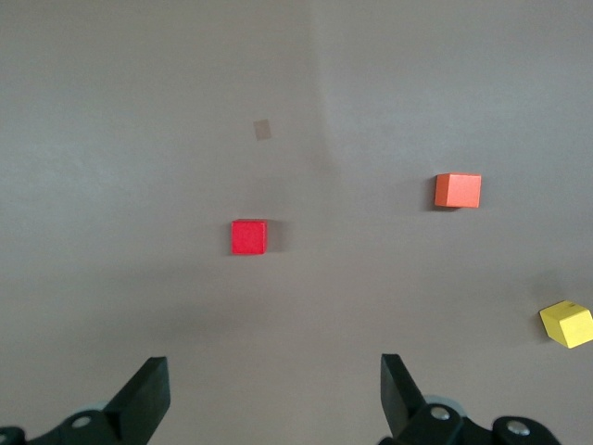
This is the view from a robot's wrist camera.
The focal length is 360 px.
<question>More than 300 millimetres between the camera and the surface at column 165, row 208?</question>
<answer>yes</answer>
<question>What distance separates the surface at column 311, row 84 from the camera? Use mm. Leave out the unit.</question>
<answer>549</answer>
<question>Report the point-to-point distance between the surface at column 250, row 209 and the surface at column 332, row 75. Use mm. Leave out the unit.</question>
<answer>242</answer>
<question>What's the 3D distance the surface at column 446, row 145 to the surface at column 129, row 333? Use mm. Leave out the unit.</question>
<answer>596</answer>
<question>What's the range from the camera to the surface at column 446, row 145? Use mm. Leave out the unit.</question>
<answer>562</answer>
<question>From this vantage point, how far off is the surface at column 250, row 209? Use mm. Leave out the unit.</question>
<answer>570</answer>
